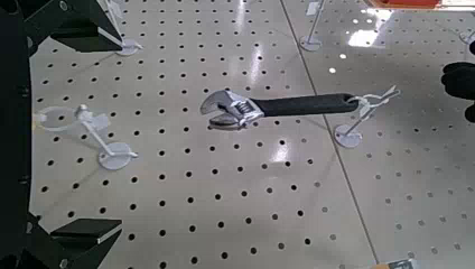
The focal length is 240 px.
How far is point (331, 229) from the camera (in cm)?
25.8
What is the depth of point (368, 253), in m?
0.250
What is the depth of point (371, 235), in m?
0.260
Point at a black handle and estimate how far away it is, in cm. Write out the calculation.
Position in the image: (327, 103)
Edges: (260, 107), (358, 102)
Apparent size = sqrt((358 - 260)^2 + (107 - 102)^2) = 98 px
True size ≈ 9.5 cm
Distance = focal length * true size / apparent size = 240 * 9.5 / 98 = 23.3 cm
